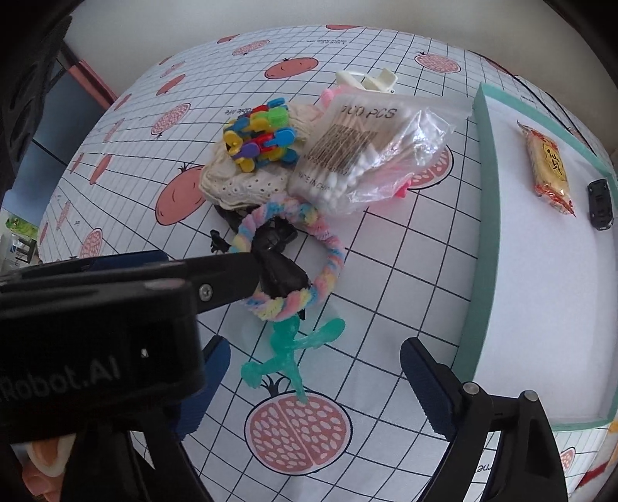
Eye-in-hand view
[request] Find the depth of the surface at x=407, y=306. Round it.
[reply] It's 13 centimetres away.
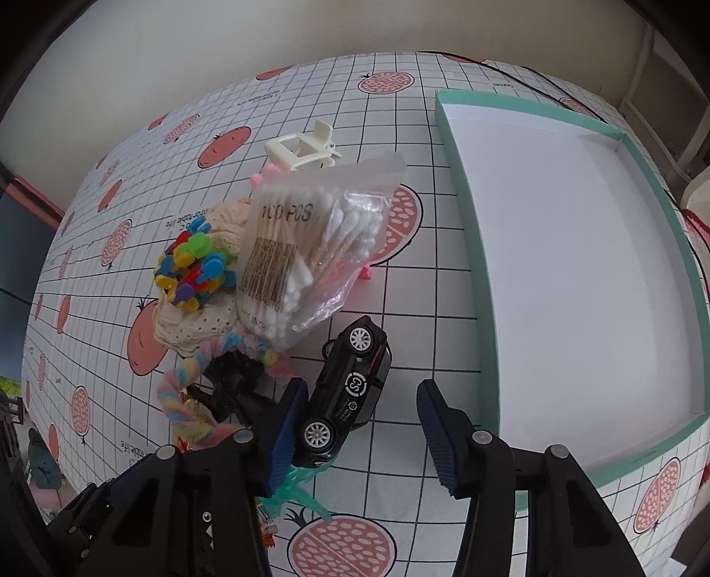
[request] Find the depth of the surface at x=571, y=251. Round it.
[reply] It's 14 centimetres away.
